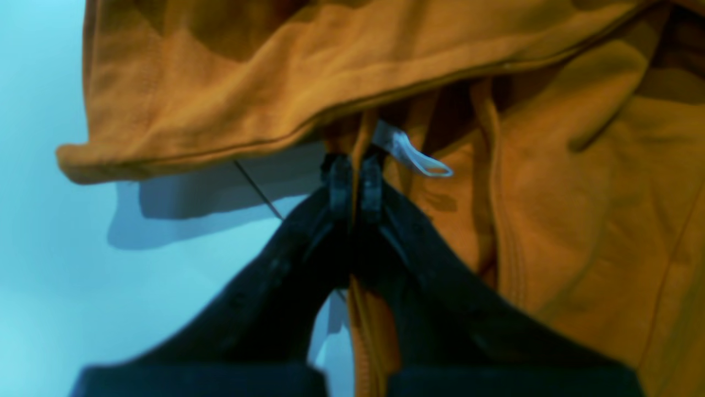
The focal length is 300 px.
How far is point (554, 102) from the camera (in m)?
0.124
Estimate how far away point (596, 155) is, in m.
0.126
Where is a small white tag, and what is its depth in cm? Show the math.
Position in the image: (410, 153)
Endpoints: (375, 128), (445, 177)
Apparent size = sqrt((445 - 375)^2 + (177 - 128)^2) = 85 px
True size: about 3.4 cm
Depth = focal length * true size / apparent size = 300 * 3.4 / 85 = 12.0 cm
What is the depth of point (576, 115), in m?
0.121
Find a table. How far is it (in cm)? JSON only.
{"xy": [44, 247], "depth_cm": 13.2}
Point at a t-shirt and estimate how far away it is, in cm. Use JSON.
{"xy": [578, 220], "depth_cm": 11.5}
